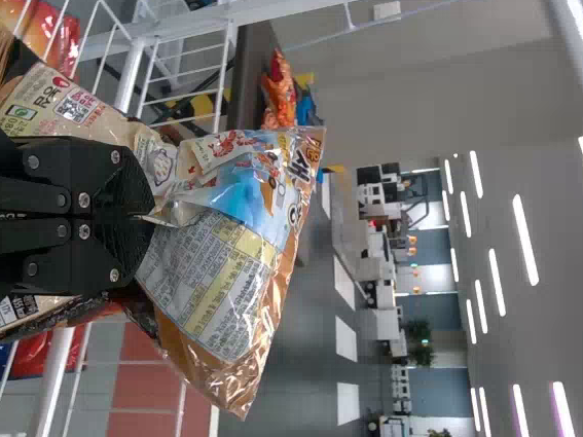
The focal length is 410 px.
Prompt: How far from the camera would you say the spot at <30, 206> is? Roughly is fine.
Response: 11 cm.

Prompt: What's the camera's distance to the spot at <523, 12>? Roughly is fine.
Response: 159 cm.

Prompt: The spot at <121, 177> further away than the spot at <252, 243>?
Response: No.

Prompt: Give the depth of the spot at <433, 59> relative to the camera. Roughly is fine.
Response: 171 cm.

Prompt: Between the spot at <377, 107> and the spot at <174, 234>, which is nearer the lens?
Response: The spot at <174, 234>.

Prompt: Now find how far the spot at <433, 59> is from the spot at <30, 206>. Roughly is fine.
Response: 186 cm.

